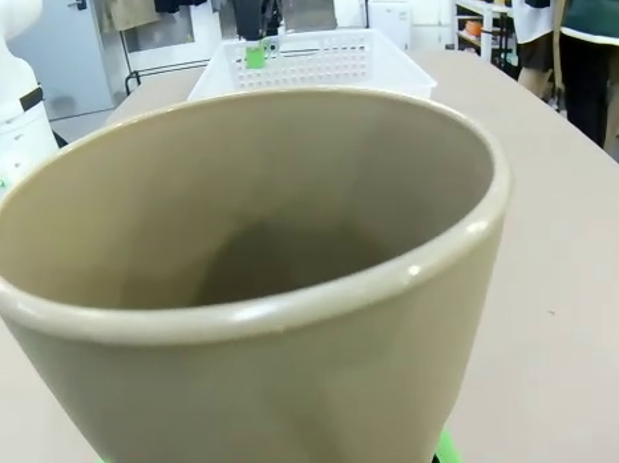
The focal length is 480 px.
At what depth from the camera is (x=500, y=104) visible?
1.835 feet

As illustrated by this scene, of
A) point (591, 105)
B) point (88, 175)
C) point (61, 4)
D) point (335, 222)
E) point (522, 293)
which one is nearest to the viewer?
point (88, 175)

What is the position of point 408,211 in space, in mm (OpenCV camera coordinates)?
(23, -5, 109)

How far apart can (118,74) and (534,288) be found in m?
4.09

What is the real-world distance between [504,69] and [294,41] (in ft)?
8.14

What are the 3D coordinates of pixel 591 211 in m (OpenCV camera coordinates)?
(0.230, -0.021, 0.347)

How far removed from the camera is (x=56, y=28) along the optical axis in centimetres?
324.5

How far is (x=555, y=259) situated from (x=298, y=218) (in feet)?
0.81

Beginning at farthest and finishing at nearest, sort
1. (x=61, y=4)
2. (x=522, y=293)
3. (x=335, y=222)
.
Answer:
(x=61, y=4) > (x=522, y=293) > (x=335, y=222)

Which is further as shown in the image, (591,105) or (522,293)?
(591,105)

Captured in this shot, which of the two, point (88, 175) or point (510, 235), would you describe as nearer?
point (88, 175)

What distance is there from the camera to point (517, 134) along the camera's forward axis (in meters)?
0.48

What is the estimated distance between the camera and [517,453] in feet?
0.62

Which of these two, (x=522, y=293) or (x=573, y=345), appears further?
(x=522, y=293)

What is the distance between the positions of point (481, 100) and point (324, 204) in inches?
20.61

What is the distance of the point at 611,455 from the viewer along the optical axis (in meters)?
0.18

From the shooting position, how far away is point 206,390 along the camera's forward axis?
2.02 inches

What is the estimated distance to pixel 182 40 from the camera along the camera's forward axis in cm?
374.9

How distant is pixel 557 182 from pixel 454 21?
3.49 metres

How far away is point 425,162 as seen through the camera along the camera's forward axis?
4.01 inches

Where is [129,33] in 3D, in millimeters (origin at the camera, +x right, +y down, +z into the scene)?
(-1493, -1721, 3684)

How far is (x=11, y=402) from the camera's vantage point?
0.741 feet

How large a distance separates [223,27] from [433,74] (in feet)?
11.27
